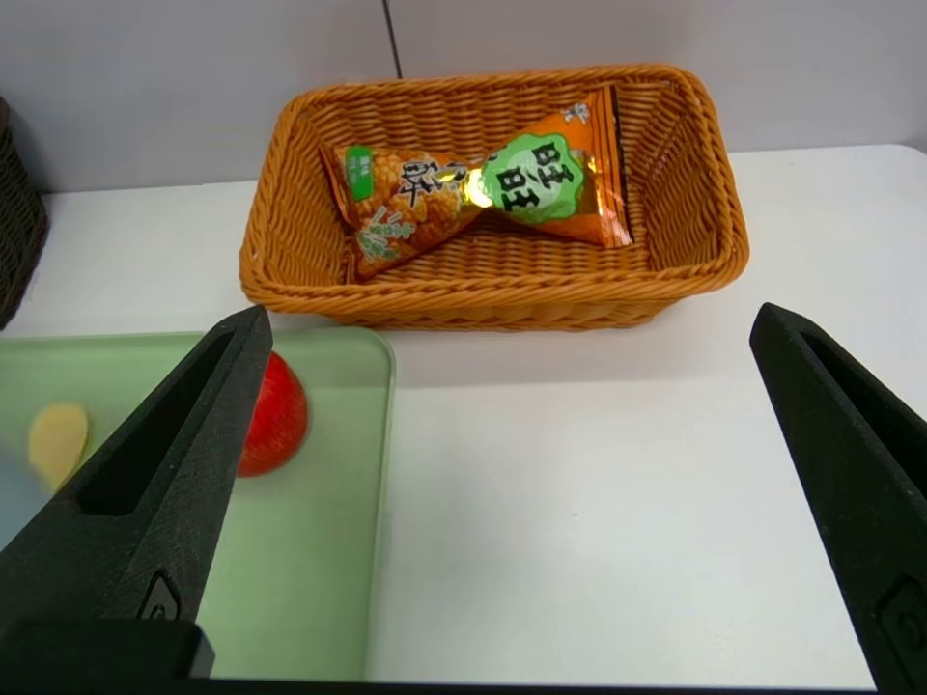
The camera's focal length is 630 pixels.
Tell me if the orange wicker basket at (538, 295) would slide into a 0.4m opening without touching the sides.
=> Yes
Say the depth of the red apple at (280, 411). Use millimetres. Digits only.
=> 356
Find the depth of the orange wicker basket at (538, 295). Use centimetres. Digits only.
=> 34.0
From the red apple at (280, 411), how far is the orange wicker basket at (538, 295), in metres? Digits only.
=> 0.159
